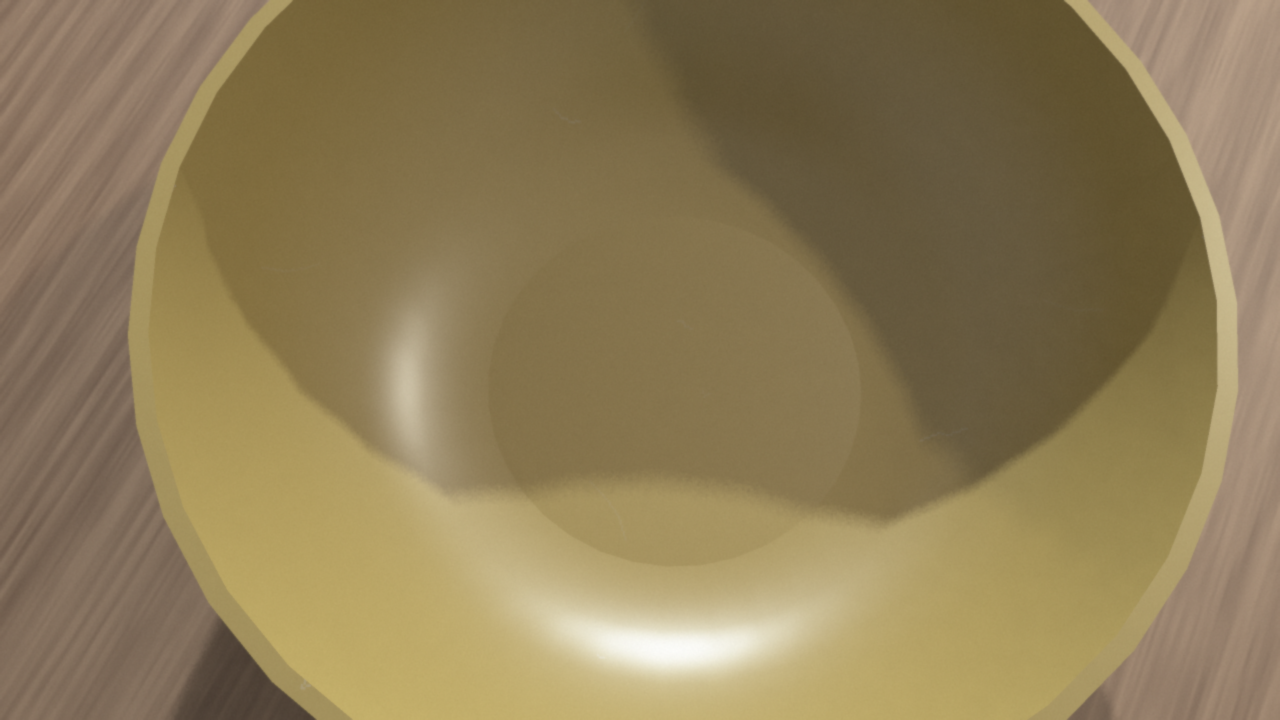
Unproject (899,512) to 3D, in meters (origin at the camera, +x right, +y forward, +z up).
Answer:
(0.045, 0.254, -0.027)

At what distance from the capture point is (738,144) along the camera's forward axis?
0.278 meters

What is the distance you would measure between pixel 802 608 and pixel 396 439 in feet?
0.251

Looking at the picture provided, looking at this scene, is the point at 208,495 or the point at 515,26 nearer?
the point at 208,495

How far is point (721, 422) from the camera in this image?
0.262 m

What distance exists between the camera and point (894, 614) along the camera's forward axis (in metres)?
0.240

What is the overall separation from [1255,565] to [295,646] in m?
0.167

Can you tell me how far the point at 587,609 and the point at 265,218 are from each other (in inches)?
3.39

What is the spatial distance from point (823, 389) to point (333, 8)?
0.358 feet

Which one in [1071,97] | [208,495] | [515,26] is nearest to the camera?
[208,495]

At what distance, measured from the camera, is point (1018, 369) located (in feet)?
0.831

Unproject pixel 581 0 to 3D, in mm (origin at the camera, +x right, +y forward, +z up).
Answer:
(-11, 268, 66)

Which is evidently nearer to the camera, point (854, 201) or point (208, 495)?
point (208, 495)

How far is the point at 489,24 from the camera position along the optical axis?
265 millimetres

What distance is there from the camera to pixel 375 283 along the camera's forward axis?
0.857ft

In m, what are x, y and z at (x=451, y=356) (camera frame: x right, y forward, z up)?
(-0.034, 0.265, 0.001)

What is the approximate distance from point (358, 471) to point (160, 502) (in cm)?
4.5

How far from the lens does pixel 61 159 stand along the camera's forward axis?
0.935 feet

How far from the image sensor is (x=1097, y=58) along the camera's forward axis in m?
0.239

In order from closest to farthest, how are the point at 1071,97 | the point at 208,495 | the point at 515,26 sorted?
the point at 208,495
the point at 1071,97
the point at 515,26

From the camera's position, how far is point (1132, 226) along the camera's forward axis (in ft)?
0.784

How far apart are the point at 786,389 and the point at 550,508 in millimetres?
48

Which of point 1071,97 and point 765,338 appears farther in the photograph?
point 765,338
